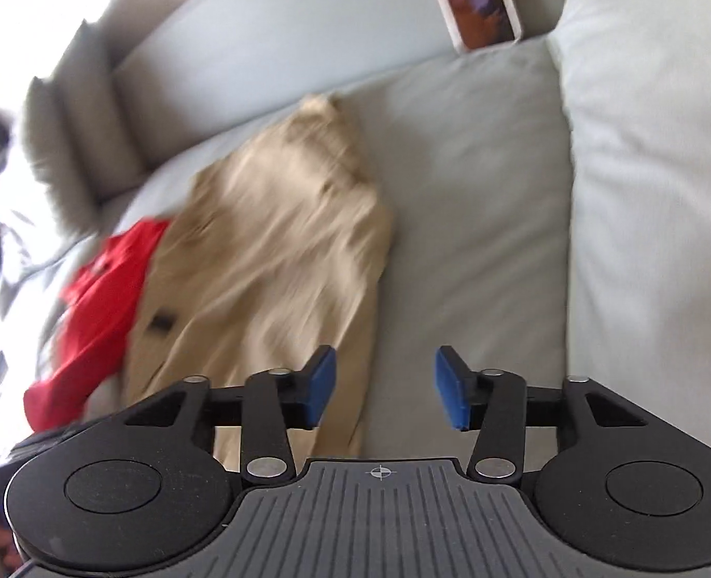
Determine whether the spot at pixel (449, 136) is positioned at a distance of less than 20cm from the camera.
no
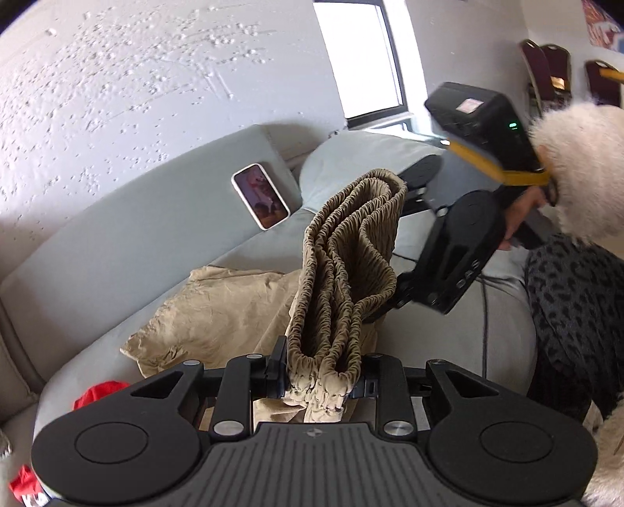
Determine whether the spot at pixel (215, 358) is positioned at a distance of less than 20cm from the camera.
no
